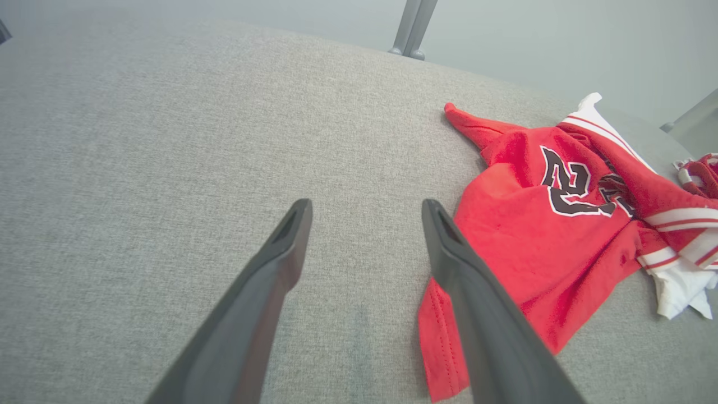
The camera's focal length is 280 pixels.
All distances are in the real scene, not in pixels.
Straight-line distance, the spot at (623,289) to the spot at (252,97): 39 centimetres.
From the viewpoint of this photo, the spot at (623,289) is 23 centimetres away.
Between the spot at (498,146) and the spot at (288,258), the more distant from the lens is the spot at (498,146).
